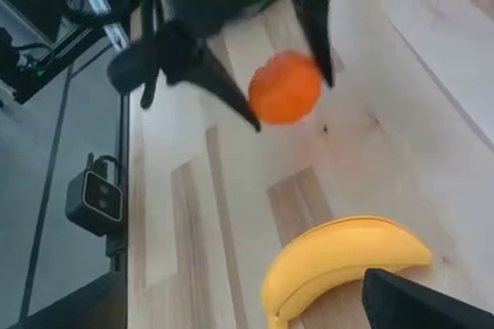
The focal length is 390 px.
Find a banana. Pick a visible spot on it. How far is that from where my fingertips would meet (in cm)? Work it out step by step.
Where the fingertips would meet: pixel (245, 283), depth ≈ 10.9 cm
Banana: pixel (340, 269), depth ≈ 20.8 cm
Ahead = object depth - fingertip depth = 20.8 - 10.9 = 9.9 cm
Right of the fingertips ≈ 6.1 cm
Down from the fingertips ≈ 1.0 cm
Straight-line distance = sqrt(ahead^2 + right^2 + down^2) = sqrt(9.9^2 + 6.1^2 + 1.0^2) = 11.7 cm
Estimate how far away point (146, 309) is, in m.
0.308
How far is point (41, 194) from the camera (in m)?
2.511
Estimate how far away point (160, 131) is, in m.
0.418
